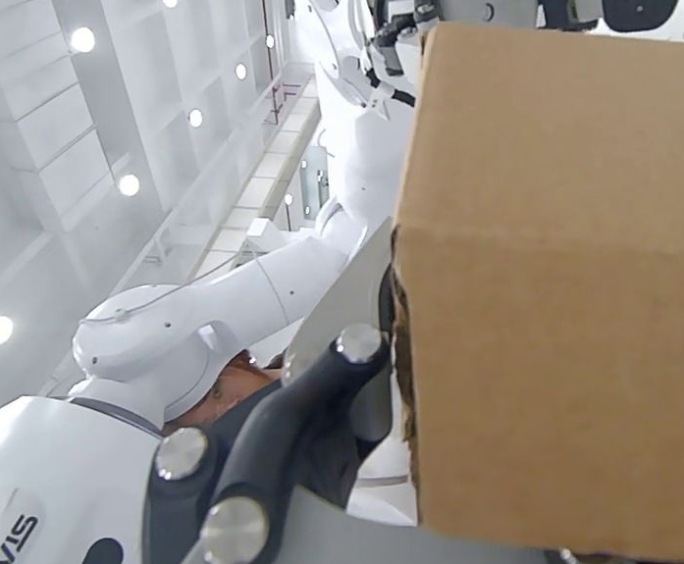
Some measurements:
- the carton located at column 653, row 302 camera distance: 5.8 centimeters.
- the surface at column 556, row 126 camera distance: 7.8 centimeters.
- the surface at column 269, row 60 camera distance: 672.6 centimeters.
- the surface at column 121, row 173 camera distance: 524.9 centimeters.
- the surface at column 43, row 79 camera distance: 423.8 centimeters.
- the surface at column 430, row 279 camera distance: 6.4 centimeters.
